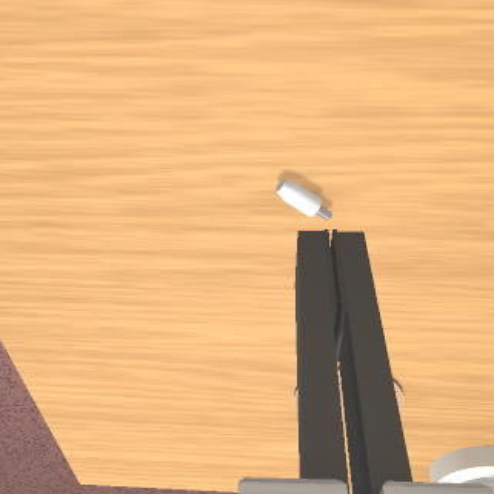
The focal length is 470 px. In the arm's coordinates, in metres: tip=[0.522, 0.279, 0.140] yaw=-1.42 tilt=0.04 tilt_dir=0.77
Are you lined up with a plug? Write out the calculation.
Plug: pixel (302, 199)
Going straight down, the gripper lands at: (315, 89)
Gap right in the picture ≈ -0.004 m
Gap up in the picture ≈ -0.059 m
Picture right, in the arm's axes = (cos(yaw), sin(yaw)) = (cos(-1.42), sin(-1.42)) = (0.150, -0.989)
Picture up, in the arm's axes = (-sin(yaw), cos(yaw)) = (0.989, 0.150)
Move = gap right · picture right + gap up · picture up = -0.004 · (0.150, -0.989) + (-0.059) · (0.989, 0.150) = (-0.059, -0.005) m
Goal = tip + move = (0.522, 0.279) + (-0.059, -0.005) = (0.463, 0.274) m
Distance to move = √((-0.059)² + (-0.005)²) = 0.059 m
Lined up (within 0.02 m)? 0.059 ≥ 0.02, so no
